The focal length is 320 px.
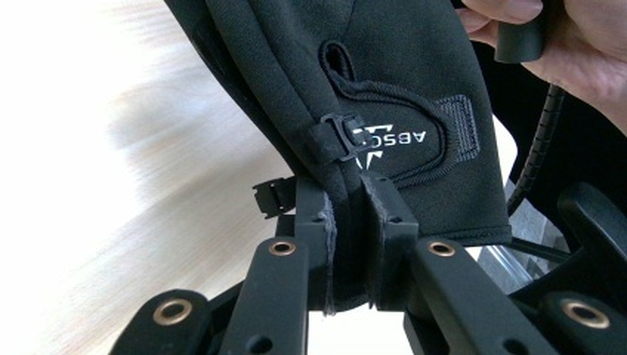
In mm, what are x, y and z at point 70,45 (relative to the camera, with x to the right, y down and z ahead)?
(-140, -76, 183)

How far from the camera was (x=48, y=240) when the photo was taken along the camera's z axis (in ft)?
0.47

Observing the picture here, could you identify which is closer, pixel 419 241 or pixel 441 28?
pixel 419 241

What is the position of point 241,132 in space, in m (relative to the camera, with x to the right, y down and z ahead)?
(-0.048, -0.030, 0.215)

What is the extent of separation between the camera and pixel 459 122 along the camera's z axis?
0.441 feet

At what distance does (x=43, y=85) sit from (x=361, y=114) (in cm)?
17.1

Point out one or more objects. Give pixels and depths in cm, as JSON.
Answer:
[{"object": "cuff", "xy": [355, 244], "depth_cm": 9.5}]

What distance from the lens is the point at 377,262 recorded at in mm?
81

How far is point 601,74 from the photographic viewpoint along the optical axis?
0.18m

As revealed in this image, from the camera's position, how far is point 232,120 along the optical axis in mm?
215

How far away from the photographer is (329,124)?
0.305ft

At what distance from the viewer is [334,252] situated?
93mm

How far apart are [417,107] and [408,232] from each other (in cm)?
6.3

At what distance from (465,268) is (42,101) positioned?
206mm

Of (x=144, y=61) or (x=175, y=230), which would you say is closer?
(x=175, y=230)

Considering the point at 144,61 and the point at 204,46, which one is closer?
the point at 204,46

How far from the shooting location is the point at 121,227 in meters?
0.16

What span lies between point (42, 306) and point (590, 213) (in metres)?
0.43
